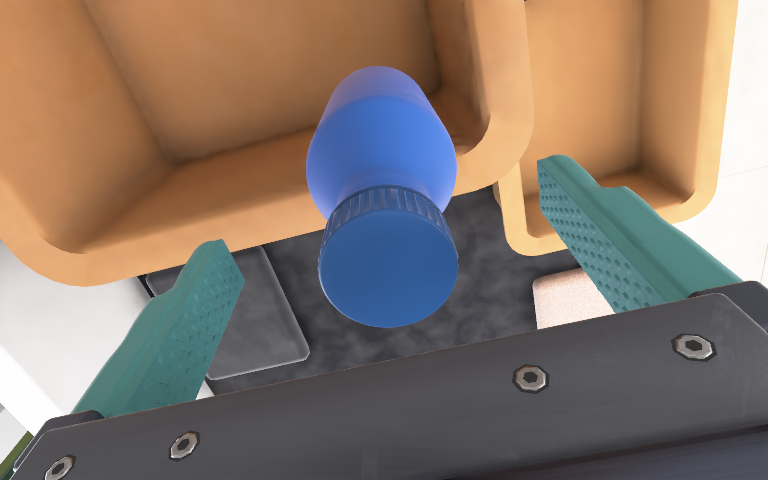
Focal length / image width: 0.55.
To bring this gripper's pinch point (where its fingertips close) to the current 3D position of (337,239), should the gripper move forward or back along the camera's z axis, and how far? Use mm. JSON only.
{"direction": "back", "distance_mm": 31}

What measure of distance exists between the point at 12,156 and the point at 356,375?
1.289ft

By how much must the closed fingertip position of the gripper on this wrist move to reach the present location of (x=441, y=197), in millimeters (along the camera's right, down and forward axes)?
(25, -12, 28)

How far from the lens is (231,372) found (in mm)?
696

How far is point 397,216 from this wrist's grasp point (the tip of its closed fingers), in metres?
0.035

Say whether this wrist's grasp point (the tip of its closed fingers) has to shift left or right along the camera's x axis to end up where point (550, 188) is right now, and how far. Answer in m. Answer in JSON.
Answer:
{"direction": "right", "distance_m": 0.052}

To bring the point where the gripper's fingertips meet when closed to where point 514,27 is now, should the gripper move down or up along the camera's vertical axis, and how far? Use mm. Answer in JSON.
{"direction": "up", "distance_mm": 132}

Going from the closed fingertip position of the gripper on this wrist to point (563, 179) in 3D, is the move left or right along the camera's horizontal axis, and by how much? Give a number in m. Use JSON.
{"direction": "right", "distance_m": 0.054}

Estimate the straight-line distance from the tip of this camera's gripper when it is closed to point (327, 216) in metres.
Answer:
0.044

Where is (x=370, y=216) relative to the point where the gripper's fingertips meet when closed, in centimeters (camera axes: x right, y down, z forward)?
(-0.2, -0.1, -3.4)

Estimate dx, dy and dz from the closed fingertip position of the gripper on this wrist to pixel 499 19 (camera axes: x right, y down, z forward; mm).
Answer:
(75, -136, 123)

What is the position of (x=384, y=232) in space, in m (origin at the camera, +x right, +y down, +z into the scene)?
(0.000, -0.002, 0.121)

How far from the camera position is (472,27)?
0.280 metres

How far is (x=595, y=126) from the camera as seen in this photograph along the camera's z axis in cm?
54.2

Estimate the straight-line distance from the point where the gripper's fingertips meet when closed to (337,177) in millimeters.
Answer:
29

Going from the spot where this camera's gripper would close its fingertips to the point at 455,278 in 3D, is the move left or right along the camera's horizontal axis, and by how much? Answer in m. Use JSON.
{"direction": "right", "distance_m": 0.023}

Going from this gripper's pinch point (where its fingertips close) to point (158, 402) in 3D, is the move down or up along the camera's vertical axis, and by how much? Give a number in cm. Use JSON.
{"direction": "down", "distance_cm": 4.4}

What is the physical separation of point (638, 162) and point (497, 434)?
2.017 feet

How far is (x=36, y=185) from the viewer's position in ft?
1.125

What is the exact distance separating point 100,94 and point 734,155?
188.3 cm
